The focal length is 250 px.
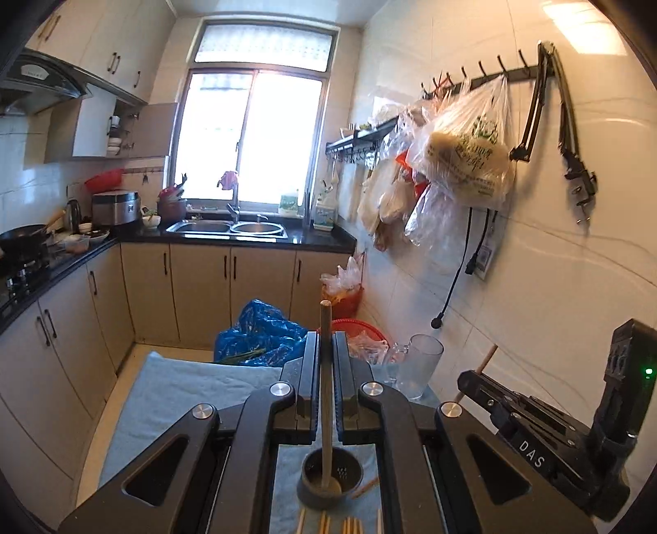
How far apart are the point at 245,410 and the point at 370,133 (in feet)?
3.995

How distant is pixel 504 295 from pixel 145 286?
1708 millimetres

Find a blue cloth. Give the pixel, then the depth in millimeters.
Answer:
[184,386], 443 millimeters

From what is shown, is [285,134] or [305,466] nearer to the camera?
[305,466]

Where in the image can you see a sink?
[236, 228]

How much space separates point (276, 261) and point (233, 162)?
945 mm

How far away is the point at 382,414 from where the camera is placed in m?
0.067

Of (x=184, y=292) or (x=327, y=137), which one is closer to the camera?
(x=184, y=292)

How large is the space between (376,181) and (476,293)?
71.4 cm

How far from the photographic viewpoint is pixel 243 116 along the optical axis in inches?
62.62

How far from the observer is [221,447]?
6.0cm

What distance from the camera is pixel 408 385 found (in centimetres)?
51.2

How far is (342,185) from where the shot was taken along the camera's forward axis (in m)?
1.676

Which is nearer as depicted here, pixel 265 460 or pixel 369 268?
pixel 265 460

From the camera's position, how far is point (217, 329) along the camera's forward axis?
145.9cm

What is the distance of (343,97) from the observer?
5.304 ft

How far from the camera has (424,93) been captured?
771 mm

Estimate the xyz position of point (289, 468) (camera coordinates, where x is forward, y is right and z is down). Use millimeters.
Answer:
(329, -62, 328)

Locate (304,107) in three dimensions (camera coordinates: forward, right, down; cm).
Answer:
(168.3, -17.1, -132.1)

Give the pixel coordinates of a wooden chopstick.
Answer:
[326, 382]

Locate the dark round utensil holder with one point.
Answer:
[331, 483]
